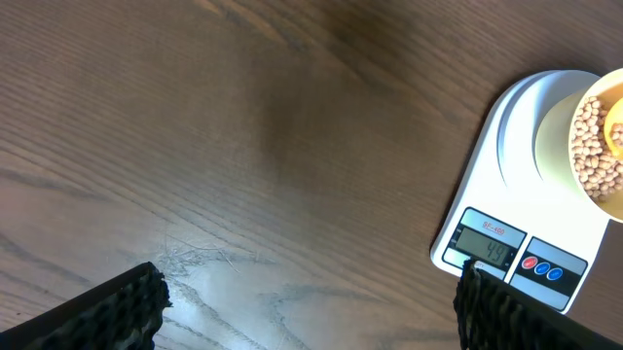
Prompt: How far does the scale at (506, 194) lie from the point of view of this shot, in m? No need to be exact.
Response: Roughly 0.28 m.

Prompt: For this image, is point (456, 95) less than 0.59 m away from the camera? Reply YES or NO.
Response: YES.

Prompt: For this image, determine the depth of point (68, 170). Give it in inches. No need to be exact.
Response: Roughly 10 in.

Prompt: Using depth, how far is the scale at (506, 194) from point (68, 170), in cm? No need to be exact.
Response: Roughly 37 cm.

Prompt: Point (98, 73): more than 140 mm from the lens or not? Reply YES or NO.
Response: YES.

